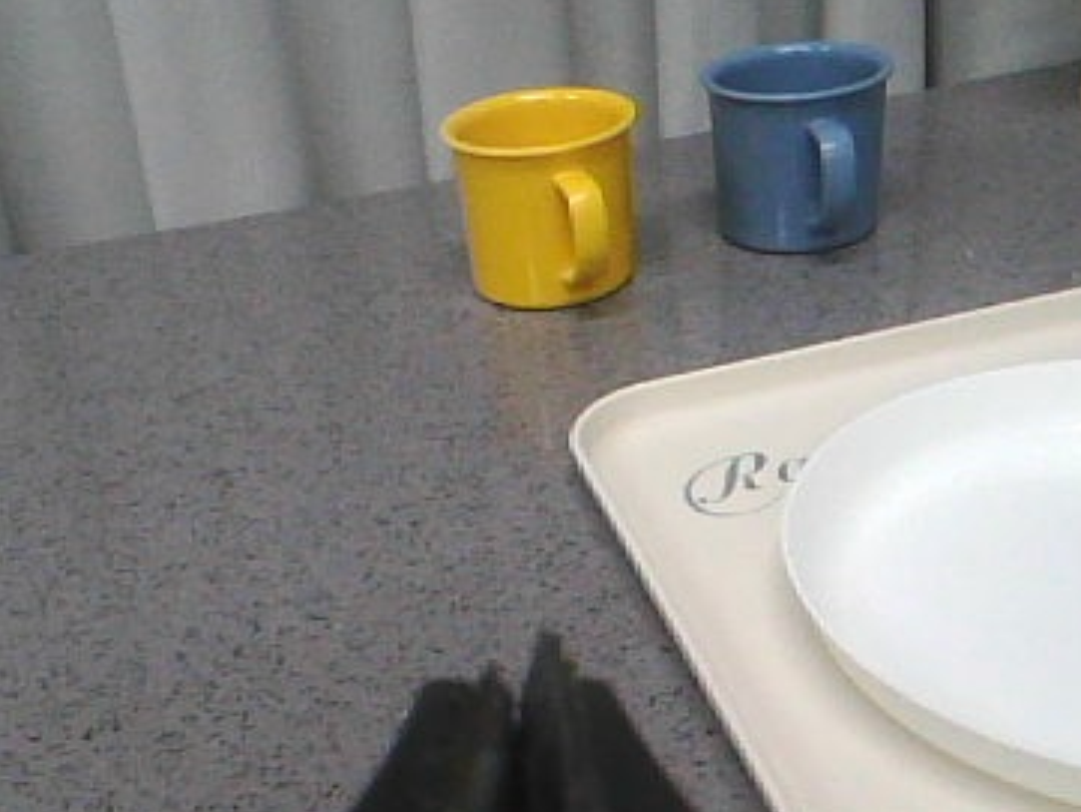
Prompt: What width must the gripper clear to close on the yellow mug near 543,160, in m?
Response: approximately 0.068 m

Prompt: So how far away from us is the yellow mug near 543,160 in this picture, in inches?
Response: approximately 21.9 in

